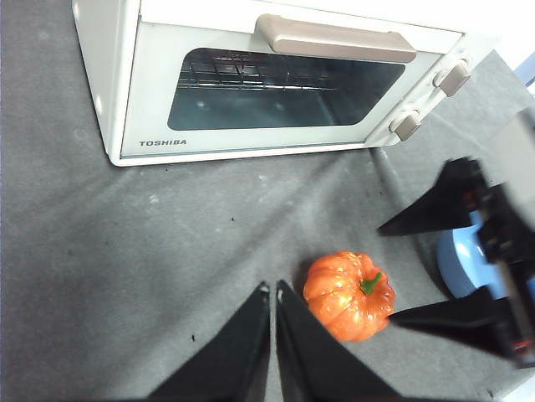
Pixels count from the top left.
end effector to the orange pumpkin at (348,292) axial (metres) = 0.163
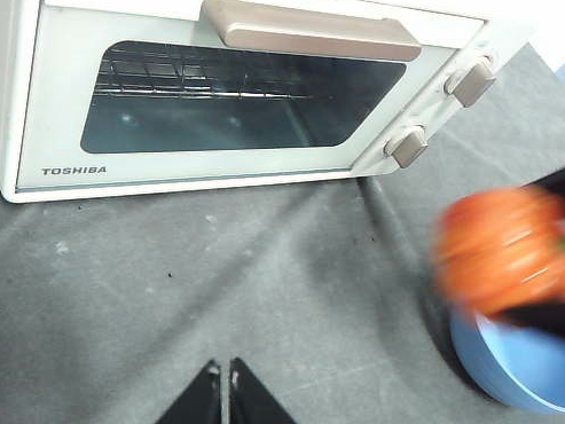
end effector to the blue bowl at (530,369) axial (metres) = 0.289
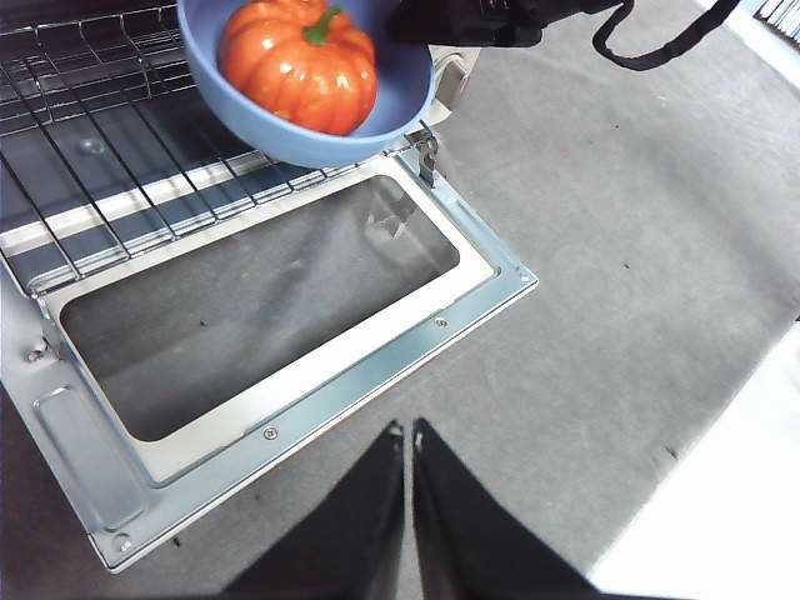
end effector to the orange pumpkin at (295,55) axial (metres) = 0.195
